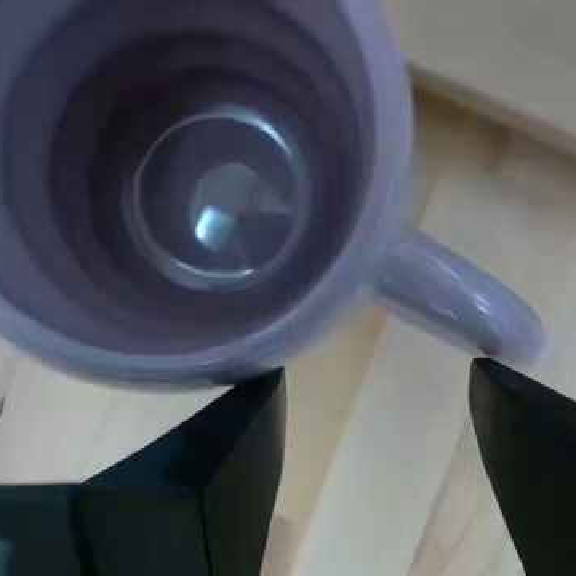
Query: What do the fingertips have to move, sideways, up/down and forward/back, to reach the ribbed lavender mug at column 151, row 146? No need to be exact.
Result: 6 centimetres to the left, 5 centimetres up and 4 centimetres forward in the gripper frame.
